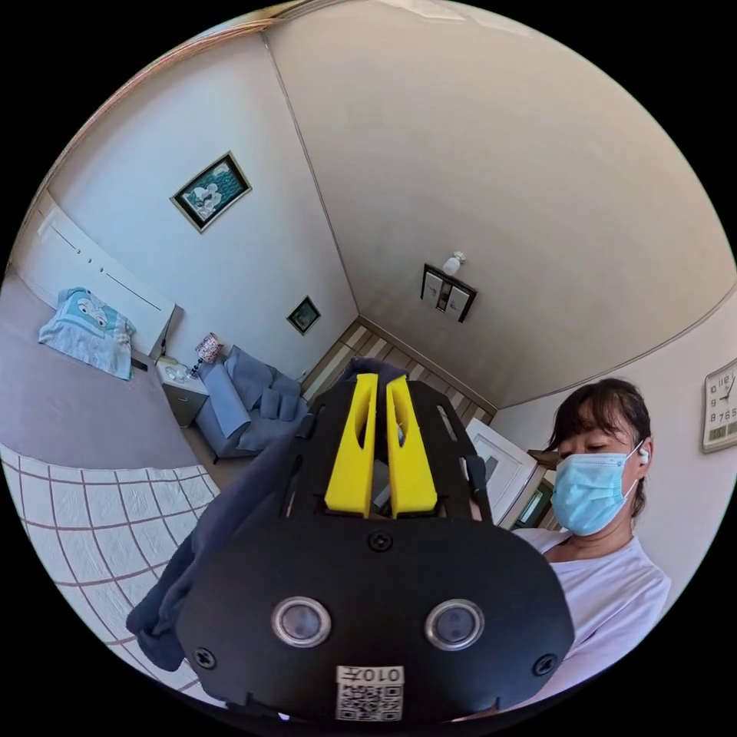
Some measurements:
Query: Would you say the point at (383, 349) is behind the point at (331, 272), depth-wise, from the camera's view? (Y/N)
Result: Y
Query: Looking at this photo, is the point at (196, 244) farther from the camera than the point at (236, 468)? (Y/N)
Result: N
Query: Is the point at (223, 358) more distant from the camera than 3m? (Y/N)
Result: N
Query: From the camera's viewpoint, is the point at (234, 422) closer in than the point at (279, 290)? (Y/N)
Result: Y
